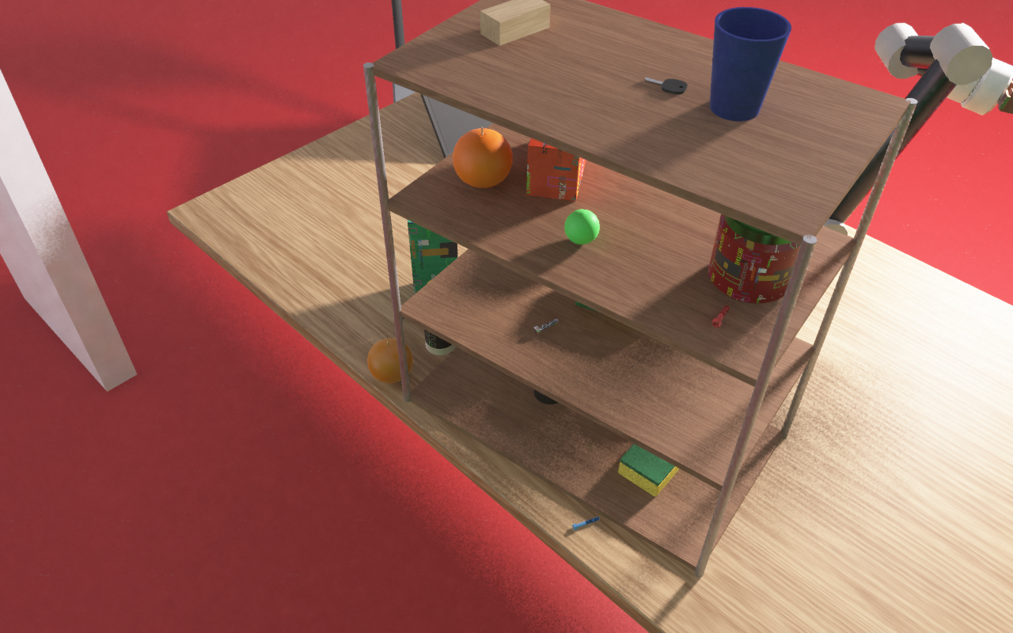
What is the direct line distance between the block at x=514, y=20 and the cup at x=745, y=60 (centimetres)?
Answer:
27.4
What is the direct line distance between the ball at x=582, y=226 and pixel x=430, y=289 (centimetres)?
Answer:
31.2
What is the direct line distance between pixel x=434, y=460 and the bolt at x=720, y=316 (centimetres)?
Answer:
127.8
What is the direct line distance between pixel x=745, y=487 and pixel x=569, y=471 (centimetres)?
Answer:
24.3
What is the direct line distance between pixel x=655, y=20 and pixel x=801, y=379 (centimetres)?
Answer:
292.5
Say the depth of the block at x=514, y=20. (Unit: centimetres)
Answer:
92.9
